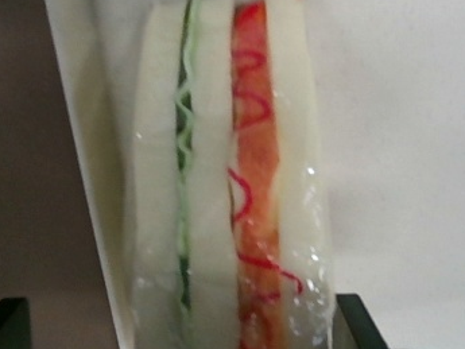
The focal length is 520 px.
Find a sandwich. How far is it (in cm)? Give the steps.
Position in the image: (225, 233)
Endpoints: (134, 221), (328, 218)
Size in the image = sqrt((328 - 134)**2 + (221 - 218)**2) = 194 px
Real size ~ 5.0 cm
Distance from the camera = focal length * real size / size in the image = 520 * 5.0 / 194 = 13.4 cm
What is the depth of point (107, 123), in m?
0.183
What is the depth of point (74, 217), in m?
0.204
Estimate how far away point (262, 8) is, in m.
0.160
